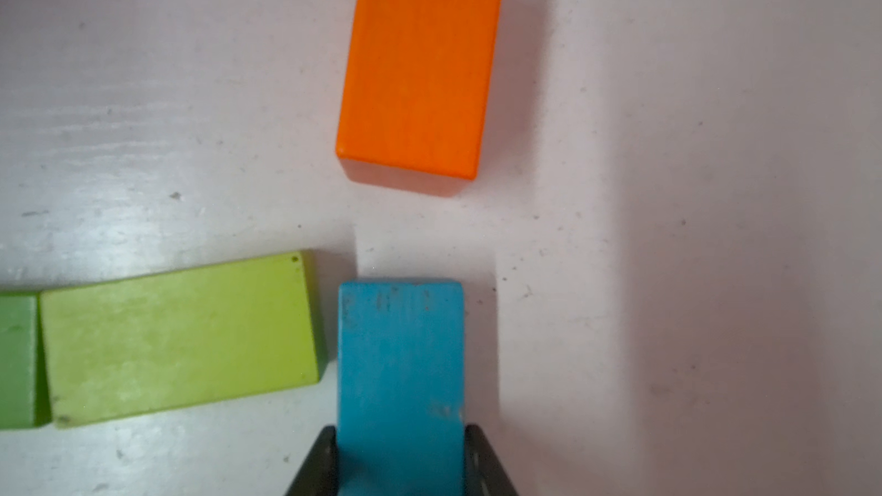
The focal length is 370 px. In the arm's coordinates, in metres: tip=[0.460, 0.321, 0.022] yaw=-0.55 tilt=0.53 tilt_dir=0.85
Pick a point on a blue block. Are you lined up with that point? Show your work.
Blue block: pixel (400, 351)
Going straight down, the gripper lands at: (410, 446)
Gap right in the picture ≈ -0.004 m
Gap up in the picture ≈ 0.026 m
Picture right, in the arm's axes = (cos(yaw), sin(yaw)) = (cos(-0.55), sin(-0.55)) = (0.853, -0.523)
Picture up, in the arm's axes = (-sin(yaw), cos(yaw)) = (0.523, 0.853)
Move = gap right × picture right + gap up × picture up = -0.004 × (0.853, -0.523) + 0.026 × (0.523, 0.853) = (0.010, 0.024) m
New position = tip + move = (0.460, 0.321) + (0.010, 0.024) = (0.470, 0.345) m
Length of the move = √(0.010² + 0.024²) = 0.026 m
Lined up (within 0.02 m)? 0.026 ≥ 0.02, so no
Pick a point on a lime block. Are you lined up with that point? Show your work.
Lime block: pixel (181, 340)
Going straight down, the gripper lands at: (410, 446)
Gap right in the picture ≈ -0.053 m
Gap up in the picture ≈ 0.027 m
Picture right, in the arm's axes = (cos(yaw), sin(yaw)) = (cos(-0.55), sin(-0.55)) = (0.853, -0.523)
Picture up, in the arm's axes = (-sin(yaw), cos(yaw)) = (0.523, 0.853)
Move = gap right × picture right + gap up × picture up = -0.053 × (0.853, -0.523) + 0.027 × (0.523, 0.853) = (-0.031, 0.051) m
New position = tip + move = (0.460, 0.321) + (-0.031, 0.051) = (0.429, 0.372) m
Length of the move = √((-0.031)² + 0.051²) = 0.060 m
Lined up (within 0.02 m)? 0.060 ≥ 0.02, so no
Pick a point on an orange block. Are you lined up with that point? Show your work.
Orange block: pixel (420, 33)
Going straight down, the gripper lands at: (410, 446)
Gap right in the picture ≈ -0.001 m
Gap up in the picture ≈ 0.087 m
Picture right, in the arm's axes = (cos(yaw), sin(yaw)) = (cos(-0.55), sin(-0.55)) = (0.853, -0.523)
Picture up, in the arm's axes = (-sin(yaw), cos(yaw)) = (0.523, 0.853)
Move = gap right × picture right + gap up × picture up = -0.001 × (0.853, -0.523) + 0.087 × (0.523, 0.853) = (0.045, 0.075) m
New position = tip + move = (0.460, 0.321) + (0.045, 0.075) = (0.505, 0.396) m
Length of the move = √(0.045² + 0.075²) = 0.087 m
Lined up (within 0.02 m)? 0.087 ≥ 0.02, so no
